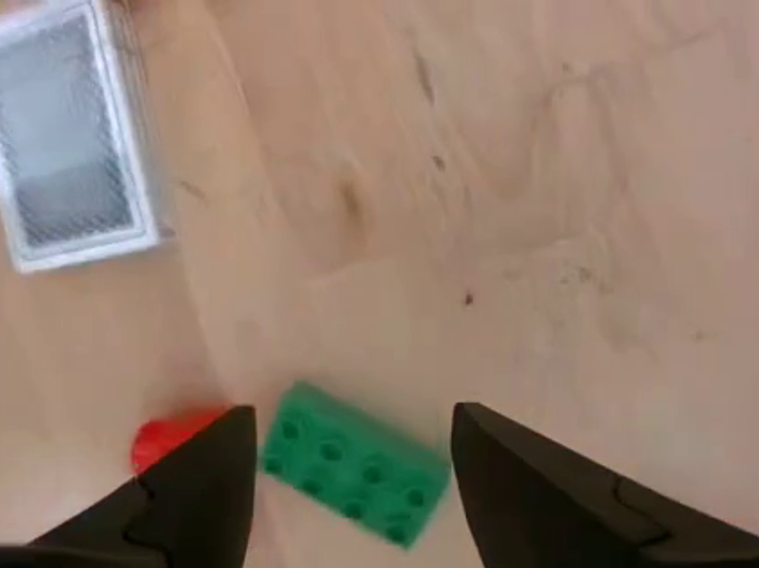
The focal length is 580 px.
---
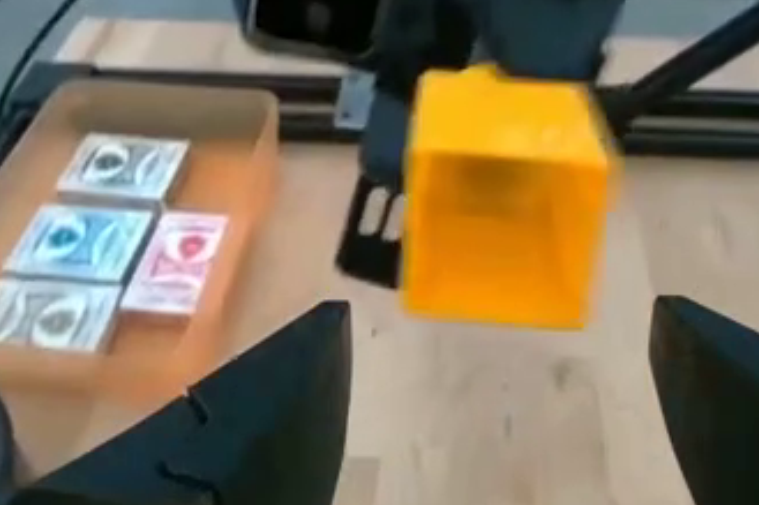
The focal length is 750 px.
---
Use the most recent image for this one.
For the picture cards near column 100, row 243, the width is 9 centimeters.
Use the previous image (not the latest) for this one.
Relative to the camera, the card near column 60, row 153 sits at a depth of 21 centimeters.
